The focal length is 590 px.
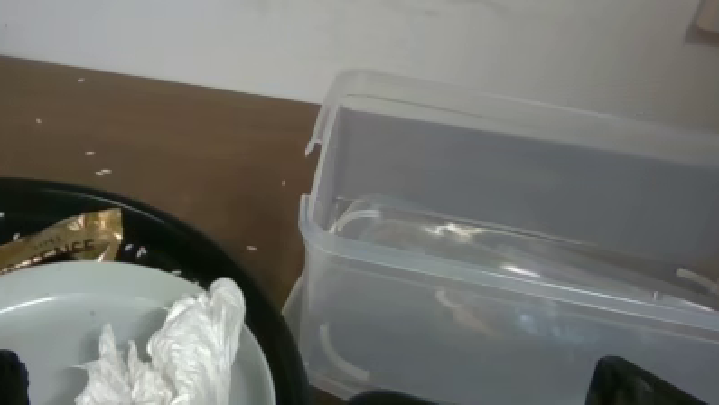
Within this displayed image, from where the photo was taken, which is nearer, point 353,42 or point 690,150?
point 690,150

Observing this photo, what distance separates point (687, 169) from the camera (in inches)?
16.21

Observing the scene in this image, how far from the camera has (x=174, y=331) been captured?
26.9 cm

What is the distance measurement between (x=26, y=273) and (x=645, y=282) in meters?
0.40

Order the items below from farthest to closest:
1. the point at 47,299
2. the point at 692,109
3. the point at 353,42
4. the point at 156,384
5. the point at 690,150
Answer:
the point at 692,109, the point at 353,42, the point at 690,150, the point at 47,299, the point at 156,384

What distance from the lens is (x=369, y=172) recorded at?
1.392 ft

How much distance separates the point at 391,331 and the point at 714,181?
0.27 metres

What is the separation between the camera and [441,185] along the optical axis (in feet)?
1.41

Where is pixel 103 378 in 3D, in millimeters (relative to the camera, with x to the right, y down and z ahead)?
(-116, 80, 261)

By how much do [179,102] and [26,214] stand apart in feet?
0.76

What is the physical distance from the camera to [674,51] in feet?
1.97

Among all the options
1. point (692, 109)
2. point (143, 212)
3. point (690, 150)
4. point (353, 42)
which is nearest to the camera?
point (143, 212)

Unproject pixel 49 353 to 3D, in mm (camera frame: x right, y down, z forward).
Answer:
(-153, 75, 279)

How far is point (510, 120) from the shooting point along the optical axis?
399mm

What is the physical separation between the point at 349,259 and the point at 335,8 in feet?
1.27

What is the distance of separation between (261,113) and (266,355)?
1.107 feet

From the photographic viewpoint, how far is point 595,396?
99 mm

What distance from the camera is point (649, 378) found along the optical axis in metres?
0.09

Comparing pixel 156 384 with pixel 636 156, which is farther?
pixel 636 156

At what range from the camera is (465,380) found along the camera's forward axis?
28.7 centimetres

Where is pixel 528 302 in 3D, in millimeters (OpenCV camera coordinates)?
(68, 40, 249)

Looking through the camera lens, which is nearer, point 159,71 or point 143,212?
point 143,212

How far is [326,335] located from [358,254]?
7.9 cm
